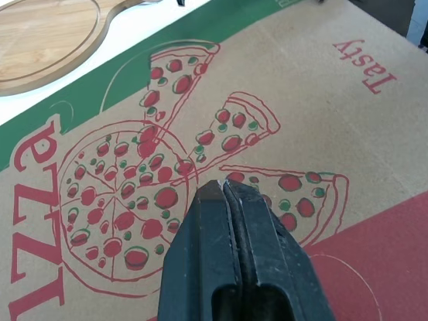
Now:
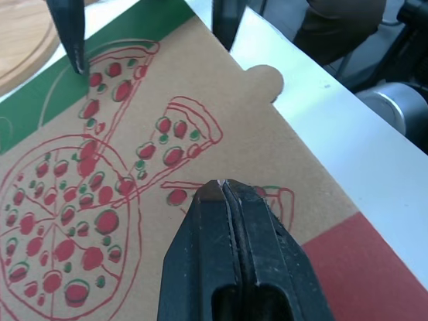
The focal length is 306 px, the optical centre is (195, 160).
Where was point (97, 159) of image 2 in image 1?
[157, 143]
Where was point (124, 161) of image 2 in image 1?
[184, 145]
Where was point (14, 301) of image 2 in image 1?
[76, 262]
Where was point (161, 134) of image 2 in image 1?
[220, 124]
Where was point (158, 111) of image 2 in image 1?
[217, 104]
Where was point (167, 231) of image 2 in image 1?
hidden
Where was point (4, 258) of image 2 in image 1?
[66, 225]
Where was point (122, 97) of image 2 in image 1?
[182, 89]
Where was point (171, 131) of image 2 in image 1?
[230, 122]
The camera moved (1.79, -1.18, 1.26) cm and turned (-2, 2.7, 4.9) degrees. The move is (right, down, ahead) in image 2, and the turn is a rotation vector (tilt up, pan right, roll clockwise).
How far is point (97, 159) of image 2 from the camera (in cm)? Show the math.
Match in image 1: (157, 143)
Lens distortion: small
Without the rotation = (157, 143) rotated by (2, -2.7, -4.9) degrees = (140, 136)
Shift in x = 140 - 97 = 43 px
Pixels from centre = 140 - 195 = -55 px
Depth = (focal length * move right - pixels from centre * move ahead) / shift = (306 * 1.79 - (-55) * 1.26) / 43 = (547.74 - (-69.3)) / 43 = 617.04 / 43 = 14.3 cm
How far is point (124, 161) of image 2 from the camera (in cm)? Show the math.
Match in image 1: (184, 145)
Lens distortion: small
Without the rotation = (184, 145) rotated by (2, -2.7, -4.9) degrees = (168, 136)
Shift in x = 168 - 124 = 44 px
Pixels from centre = 168 - 195 = -27 px
Depth = (focal length * move right - pixels from centre * move ahead) / shift = (306 * 1.79 - (-27) * 1.26) / 44 = (547.74 - (-34.02)) / 44 = 581.76 / 44 = 13.2 cm
